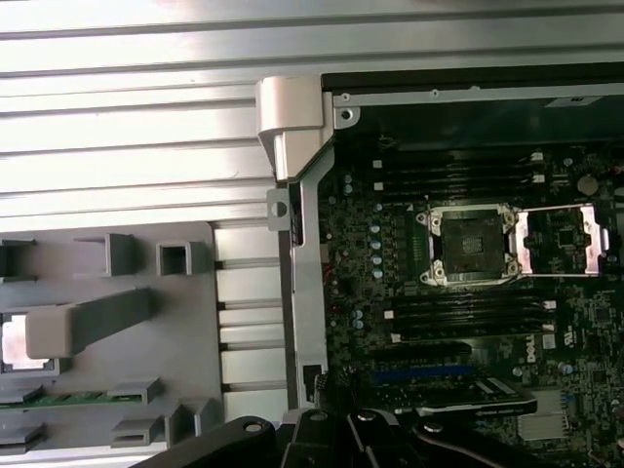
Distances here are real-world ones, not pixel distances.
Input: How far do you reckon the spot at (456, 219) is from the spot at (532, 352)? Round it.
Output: Around 14 centimeters
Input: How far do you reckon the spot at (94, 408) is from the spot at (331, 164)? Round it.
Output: Around 33 centimeters
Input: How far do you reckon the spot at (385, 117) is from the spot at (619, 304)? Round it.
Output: Around 31 centimeters
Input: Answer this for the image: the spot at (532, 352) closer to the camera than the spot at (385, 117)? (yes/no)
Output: No
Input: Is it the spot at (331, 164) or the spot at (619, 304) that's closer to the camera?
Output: The spot at (331, 164)
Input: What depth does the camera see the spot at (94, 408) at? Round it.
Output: Around 36 centimeters
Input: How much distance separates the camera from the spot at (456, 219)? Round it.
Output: Around 36 centimeters
